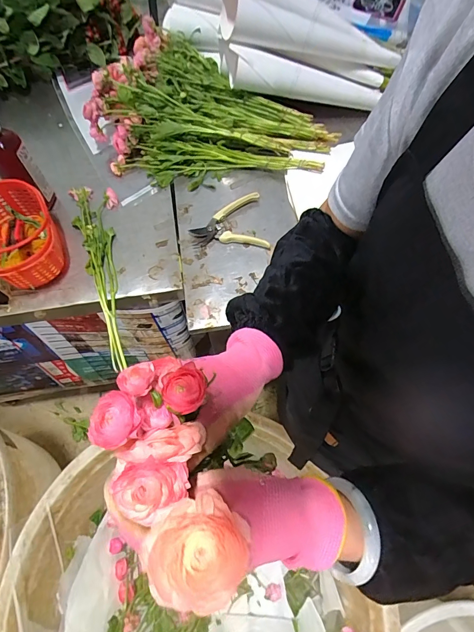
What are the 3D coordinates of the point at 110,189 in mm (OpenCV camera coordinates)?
(-281, -280, 790)

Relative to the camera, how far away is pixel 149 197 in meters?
0.81

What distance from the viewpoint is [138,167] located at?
84.4 cm

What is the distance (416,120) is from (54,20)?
124.9 centimetres

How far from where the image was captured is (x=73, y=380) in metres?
1.19

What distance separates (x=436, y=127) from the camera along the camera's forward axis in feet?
0.74

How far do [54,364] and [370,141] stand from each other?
1.07m

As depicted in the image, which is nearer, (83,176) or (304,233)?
(304,233)

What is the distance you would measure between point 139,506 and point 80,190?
779 millimetres

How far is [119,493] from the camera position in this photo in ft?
0.65

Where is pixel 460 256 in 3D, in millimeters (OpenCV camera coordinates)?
(139, -37, 220)

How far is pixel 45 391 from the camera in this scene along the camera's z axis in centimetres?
126.9

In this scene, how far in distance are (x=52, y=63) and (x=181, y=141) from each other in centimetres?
56.2

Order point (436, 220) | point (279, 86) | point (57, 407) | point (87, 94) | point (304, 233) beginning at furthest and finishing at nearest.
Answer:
point (57, 407), point (87, 94), point (279, 86), point (304, 233), point (436, 220)

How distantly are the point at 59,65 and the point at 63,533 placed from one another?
4.038ft

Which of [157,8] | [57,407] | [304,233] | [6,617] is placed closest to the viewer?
[304,233]

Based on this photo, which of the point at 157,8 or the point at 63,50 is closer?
the point at 63,50

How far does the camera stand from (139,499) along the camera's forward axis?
19.5 centimetres

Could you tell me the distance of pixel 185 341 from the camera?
40.89 inches

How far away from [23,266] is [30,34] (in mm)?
827

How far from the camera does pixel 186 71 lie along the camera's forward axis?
87.3cm

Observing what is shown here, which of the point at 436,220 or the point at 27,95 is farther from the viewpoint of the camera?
the point at 27,95

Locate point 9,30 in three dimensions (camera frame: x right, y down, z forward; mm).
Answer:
(-624, -782, 976)
